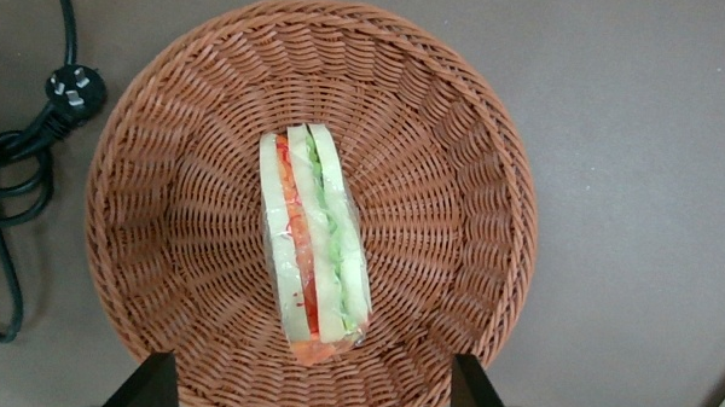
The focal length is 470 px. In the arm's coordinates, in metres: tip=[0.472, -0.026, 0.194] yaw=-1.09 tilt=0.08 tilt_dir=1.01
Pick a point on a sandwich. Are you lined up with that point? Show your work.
Sandwich: at (314, 249)
Going straight down, the gripper lands at: (333, 302)
Gap right in the picture ~ -0.010 m
Gap up in the picture ~ 0.023 m
Picture right, in the arm's axes = (cos(yaw), sin(yaw)) = (cos(-1.09), sin(-1.09)) = (0.462, -0.887)
Picture up, in the arm's axes = (-sin(yaw), cos(yaw)) = (0.887, 0.462)
Move = gap right * picture right + gap up * picture up = -0.010 * (0.462, -0.887) + 0.023 * (0.887, 0.462) = (0.016, 0.019) m
Goal = tip + move = (0.472, -0.026) + (0.016, 0.019) = (0.488, -0.007) m
Length of the move = sqrt(0.016**2 + 0.019**2) = 0.025 m
Lined up (within 0.02 m)? 0.025 >= 0.02, so no
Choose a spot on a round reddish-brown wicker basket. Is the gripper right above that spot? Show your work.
Round reddish-brown wicker basket: at (446, 133)
Going straight down, the gripper lands at: (333, 302)
Gap right in the picture ~ 0.072 m
Gap up in the picture ~ 0.089 m
Picture right, in the arm's axes = (cos(yaw), sin(yaw)) = (cos(-1.09), sin(-1.09)) = (0.462, -0.887)
Picture up, in the arm's axes = (-sin(yaw), cos(yaw)) = (0.887, 0.462)
Move = gap right * picture right + gap up * picture up = 0.072 * (0.462, -0.887) + 0.089 * (0.887, 0.462) = (0.112, -0.023) m
Goal = tip + move = (0.472, -0.026) + (0.112, -0.023) = (0.584, -0.049) m
Length of the move = sqrt(0.112**2 + (-0.023)**2) = 0.114 m
Lined up (within 0.02 m)? 0.114 >= 0.02, so no
